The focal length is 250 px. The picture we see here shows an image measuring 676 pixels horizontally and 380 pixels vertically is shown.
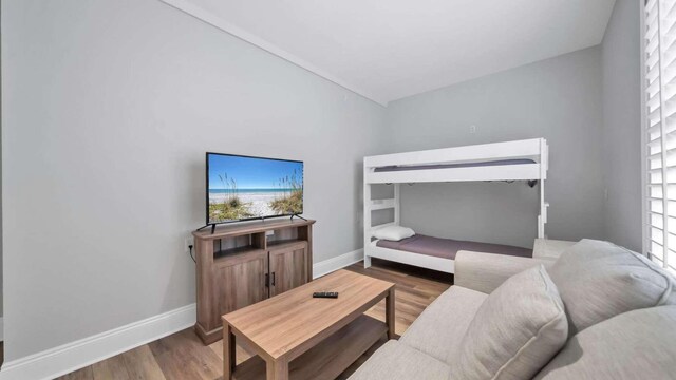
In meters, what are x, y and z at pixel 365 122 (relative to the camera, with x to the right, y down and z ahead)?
(0.43, -1.03, 3.80)

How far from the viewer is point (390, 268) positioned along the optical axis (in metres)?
3.30

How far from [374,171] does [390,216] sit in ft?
3.12

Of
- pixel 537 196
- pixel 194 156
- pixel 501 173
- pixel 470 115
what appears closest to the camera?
pixel 194 156

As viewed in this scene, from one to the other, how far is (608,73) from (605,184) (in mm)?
1033

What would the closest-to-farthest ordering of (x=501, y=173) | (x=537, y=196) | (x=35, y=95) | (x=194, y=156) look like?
(x=35, y=95)
(x=194, y=156)
(x=501, y=173)
(x=537, y=196)

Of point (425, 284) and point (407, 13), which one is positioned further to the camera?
point (425, 284)

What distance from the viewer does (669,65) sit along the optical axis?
1.06 meters

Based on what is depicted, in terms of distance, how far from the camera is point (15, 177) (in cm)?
140

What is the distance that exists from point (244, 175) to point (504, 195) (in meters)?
3.05

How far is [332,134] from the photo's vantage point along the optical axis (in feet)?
10.7

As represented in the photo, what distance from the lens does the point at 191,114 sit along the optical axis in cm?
204

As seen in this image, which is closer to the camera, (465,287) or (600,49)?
(465,287)

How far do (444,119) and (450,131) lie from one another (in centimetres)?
20

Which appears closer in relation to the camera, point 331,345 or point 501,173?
point 331,345

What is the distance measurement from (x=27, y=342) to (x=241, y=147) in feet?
5.93

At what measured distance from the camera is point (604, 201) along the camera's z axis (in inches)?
98.6

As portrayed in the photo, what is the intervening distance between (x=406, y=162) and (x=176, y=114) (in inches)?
94.3

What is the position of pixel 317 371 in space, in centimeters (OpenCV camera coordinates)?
(-11, 98, 133)

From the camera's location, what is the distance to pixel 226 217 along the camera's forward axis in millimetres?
2025

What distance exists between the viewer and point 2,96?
1.36 metres

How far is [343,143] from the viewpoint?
342cm

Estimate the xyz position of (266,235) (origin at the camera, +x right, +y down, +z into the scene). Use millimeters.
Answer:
(-685, 441, 2369)
